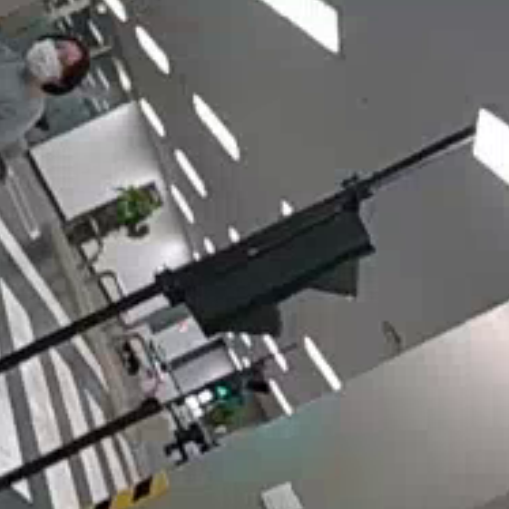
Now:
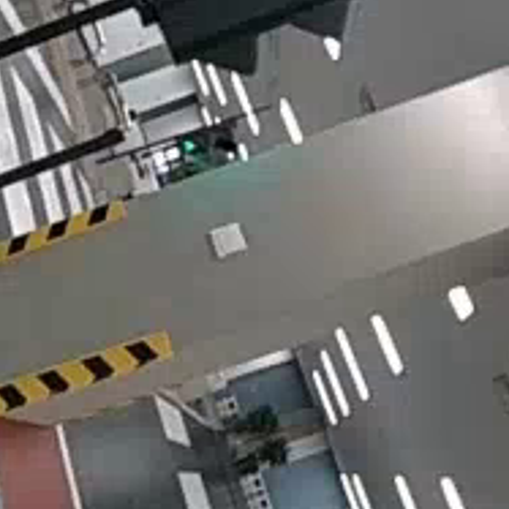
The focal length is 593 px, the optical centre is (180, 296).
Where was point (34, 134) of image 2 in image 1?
[71, 404]
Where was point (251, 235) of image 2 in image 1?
[303, 494]
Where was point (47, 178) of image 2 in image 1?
[88, 452]
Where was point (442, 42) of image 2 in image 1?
[450, 275]
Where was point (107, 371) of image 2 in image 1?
out of view
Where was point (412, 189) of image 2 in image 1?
[463, 424]
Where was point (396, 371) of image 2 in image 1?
out of view
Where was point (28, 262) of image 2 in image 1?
out of view
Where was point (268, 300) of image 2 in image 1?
out of view
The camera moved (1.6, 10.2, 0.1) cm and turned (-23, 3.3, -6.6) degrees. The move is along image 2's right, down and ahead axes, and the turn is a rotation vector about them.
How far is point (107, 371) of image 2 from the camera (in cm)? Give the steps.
Same point in image 1: out of view, so can't triangulate
Estimated depth ≈ 239.1 cm
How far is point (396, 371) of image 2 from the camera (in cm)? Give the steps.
Same point in image 1: out of view, so can't triangulate
Estimated depth ≈ 640.9 cm
